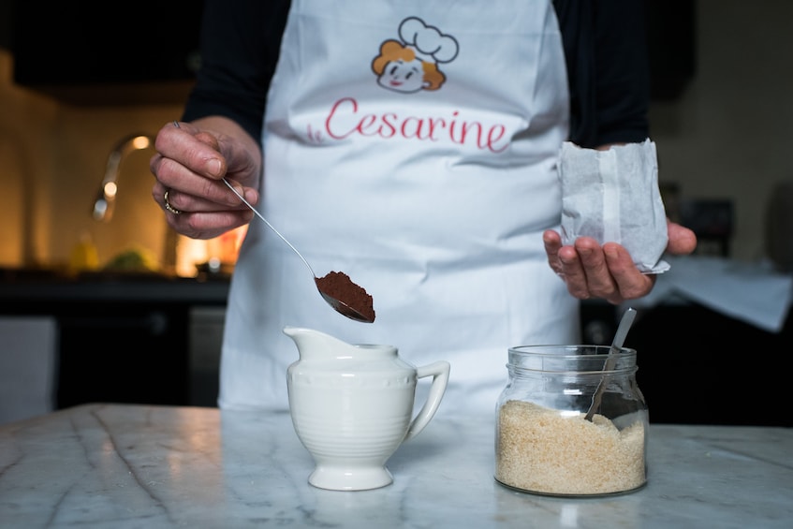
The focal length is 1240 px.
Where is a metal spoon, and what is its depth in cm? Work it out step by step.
Pixel: (326, 296)
Edge pixels: (225, 180), (365, 322)
Size in the image = sqrt((365 - 225)**2 + (322 - 180)**2) = 199 px
True size ~ 15.1 cm
Depth = focal length * true size / size in the image = 1240 * 15.1 / 199 = 94.1 cm
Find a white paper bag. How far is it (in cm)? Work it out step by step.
Pixel: (615, 200)
Edge pixels: (568, 141), (668, 269)
Size in the image = sqrt((668 - 568)**2 + (269 - 141)**2) = 162 px
True size ~ 12.3 cm
Depth = focal length * true size / size in the image = 1240 * 12.3 / 162 = 94.1 cm
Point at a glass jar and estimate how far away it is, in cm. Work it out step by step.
Pixel: (565, 426)
Edge pixels: (540, 345), (600, 493)
Size in the image = sqrt((600 - 540)**2 + (493 - 345)**2) = 160 px
True size ~ 11.0 cm
Depth = focal length * true size / size in the image = 1240 * 11.0 / 160 = 85.2 cm
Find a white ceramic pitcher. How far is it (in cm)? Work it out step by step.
Pixel: (355, 407)
Edge pixels: (336, 338), (375, 488)
Size in the image = sqrt((375 - 336)**2 + (488 - 338)**2) = 155 px
True size ~ 10.4 cm
Depth = focal length * true size / size in the image = 1240 * 10.4 / 155 = 83.2 cm
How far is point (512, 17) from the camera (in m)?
1.208
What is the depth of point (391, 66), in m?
1.191
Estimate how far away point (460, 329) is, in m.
1.175
